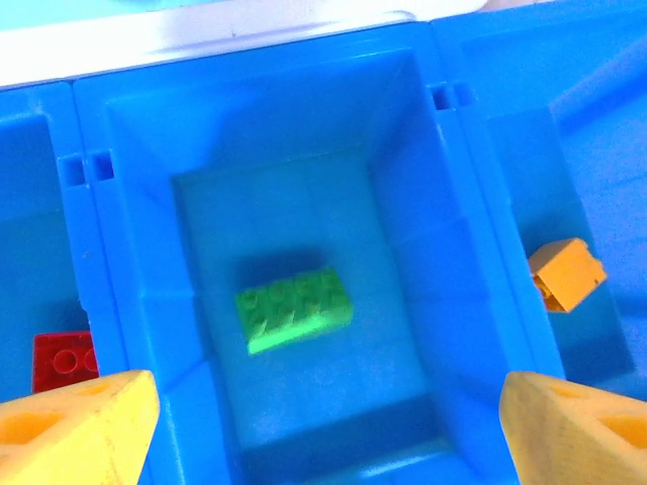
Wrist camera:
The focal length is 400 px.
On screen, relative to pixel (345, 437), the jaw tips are higher.
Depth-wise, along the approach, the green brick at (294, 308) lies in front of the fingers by 0.109 m.
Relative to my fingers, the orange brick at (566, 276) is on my right.
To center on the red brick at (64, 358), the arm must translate left.
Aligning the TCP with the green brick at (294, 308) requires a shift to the left.
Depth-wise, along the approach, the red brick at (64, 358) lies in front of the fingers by 0.090 m.
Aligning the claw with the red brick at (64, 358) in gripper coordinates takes 0.149 m left and 0.092 m down.
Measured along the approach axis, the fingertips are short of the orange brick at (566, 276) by 0.143 m.
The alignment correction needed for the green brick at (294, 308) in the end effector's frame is 0.020 m left and 0.070 m down.
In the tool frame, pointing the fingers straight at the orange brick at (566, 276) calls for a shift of 0.151 m right and 0.069 m down.
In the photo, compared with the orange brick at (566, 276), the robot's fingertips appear lower.
